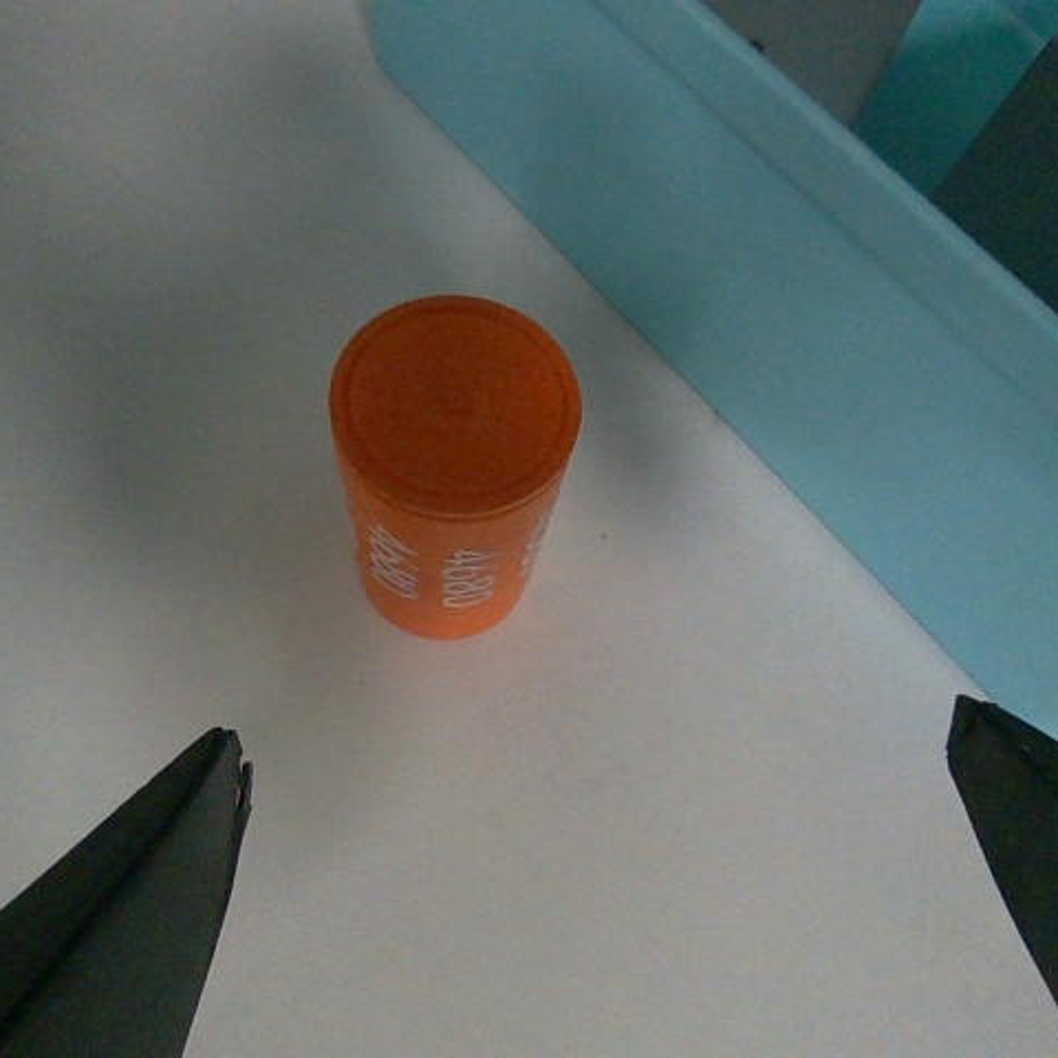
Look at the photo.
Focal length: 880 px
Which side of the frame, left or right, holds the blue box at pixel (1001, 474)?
right
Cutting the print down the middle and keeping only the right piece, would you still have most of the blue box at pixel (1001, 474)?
yes
